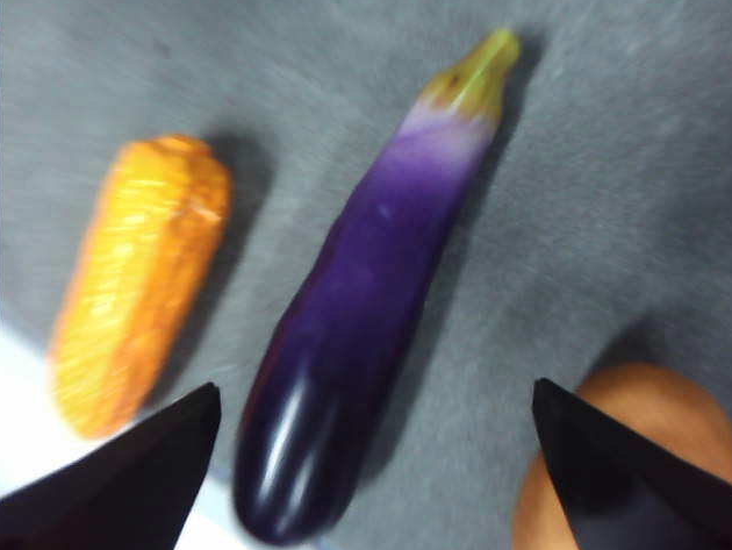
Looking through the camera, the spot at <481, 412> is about 0.209 m away.
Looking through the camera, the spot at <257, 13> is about 0.234 m away.
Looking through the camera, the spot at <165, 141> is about 0.208 m away.
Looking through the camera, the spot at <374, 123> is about 0.220 m away.
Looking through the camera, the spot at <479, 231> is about 0.209 m away.
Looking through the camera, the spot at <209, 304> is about 0.241 m away.
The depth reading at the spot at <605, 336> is 0.196 m.
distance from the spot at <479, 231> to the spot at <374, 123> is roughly 0.063 m
